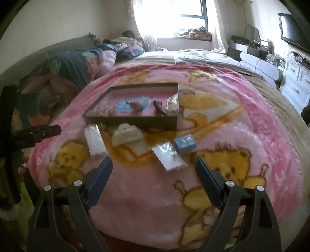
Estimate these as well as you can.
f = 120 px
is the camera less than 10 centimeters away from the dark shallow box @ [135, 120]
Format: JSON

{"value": false}

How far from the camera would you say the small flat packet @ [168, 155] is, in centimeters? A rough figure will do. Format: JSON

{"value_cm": 23}

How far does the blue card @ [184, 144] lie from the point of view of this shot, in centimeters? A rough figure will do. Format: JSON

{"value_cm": 23}

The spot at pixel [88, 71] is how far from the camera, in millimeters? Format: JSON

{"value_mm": 589}

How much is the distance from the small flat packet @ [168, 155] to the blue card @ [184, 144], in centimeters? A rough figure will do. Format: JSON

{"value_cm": 4}

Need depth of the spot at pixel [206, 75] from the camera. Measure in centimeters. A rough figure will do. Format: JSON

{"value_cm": 59}

